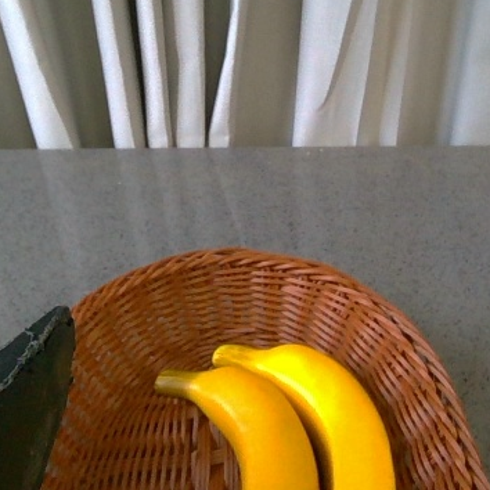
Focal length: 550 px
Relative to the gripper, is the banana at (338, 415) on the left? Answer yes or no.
No.
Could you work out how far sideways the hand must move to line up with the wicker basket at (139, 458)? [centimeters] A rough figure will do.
Relative to the jaws, the side-to-side position of the wicker basket at (139, 458) is 7 cm to the left.
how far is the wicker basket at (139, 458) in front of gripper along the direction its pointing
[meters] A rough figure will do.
Along where the gripper points, the separation between its tips and the wicker basket at (139, 458) is 0.12 m.
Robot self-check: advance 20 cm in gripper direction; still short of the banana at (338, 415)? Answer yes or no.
No.
